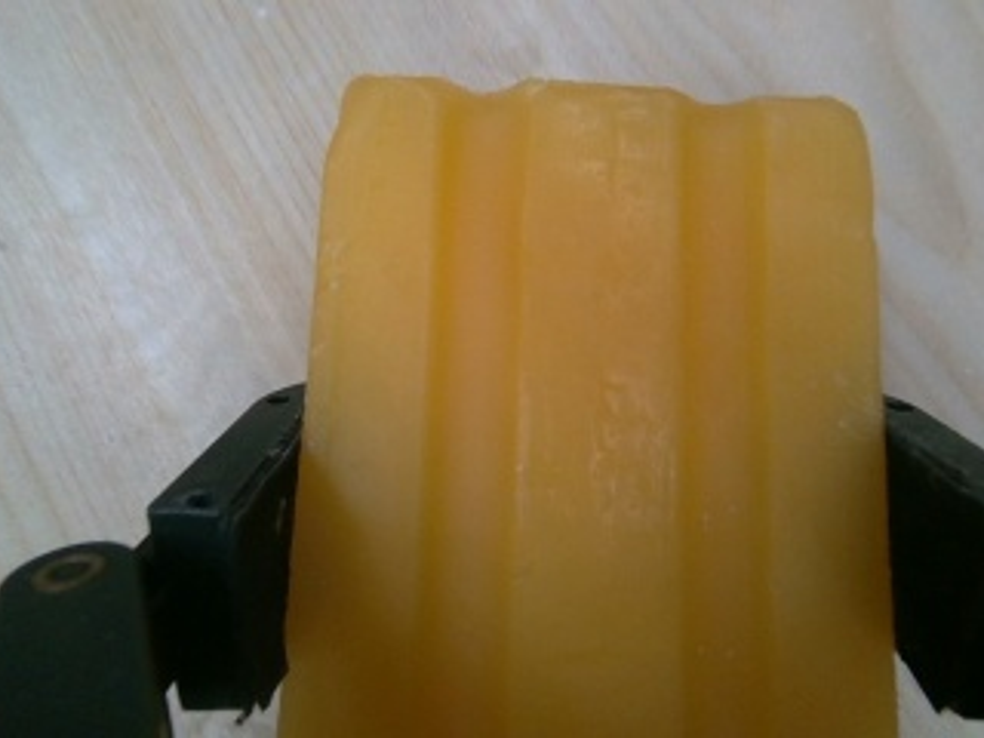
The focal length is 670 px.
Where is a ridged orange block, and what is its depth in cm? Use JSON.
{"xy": [582, 416], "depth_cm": 7.8}
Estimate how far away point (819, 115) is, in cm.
8.5
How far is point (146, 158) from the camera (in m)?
0.116
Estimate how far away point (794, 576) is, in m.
0.075
